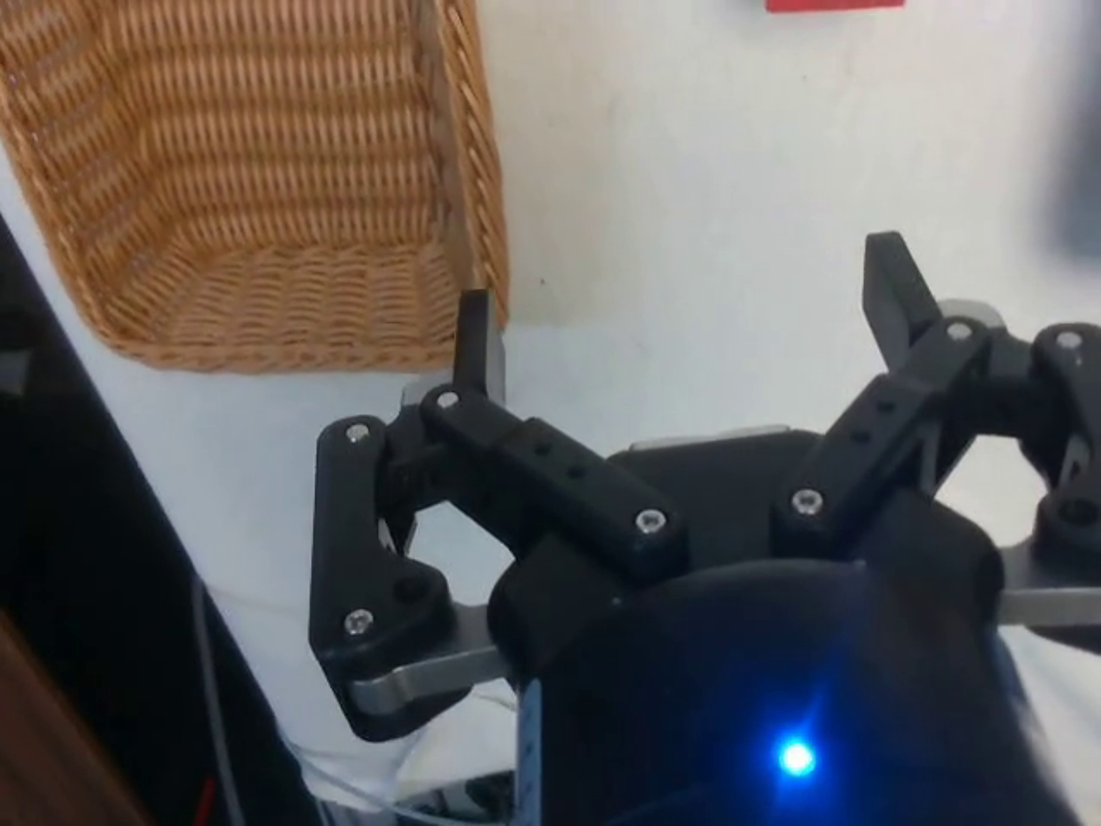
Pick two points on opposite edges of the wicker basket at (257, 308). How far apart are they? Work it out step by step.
Real size ≈ 19.8 cm
Edges: (21, 186), (501, 186)
Apparent size = 501 − 21 = 480 px
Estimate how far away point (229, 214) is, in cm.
49.8
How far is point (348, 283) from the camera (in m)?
0.50
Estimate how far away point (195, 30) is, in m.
0.44
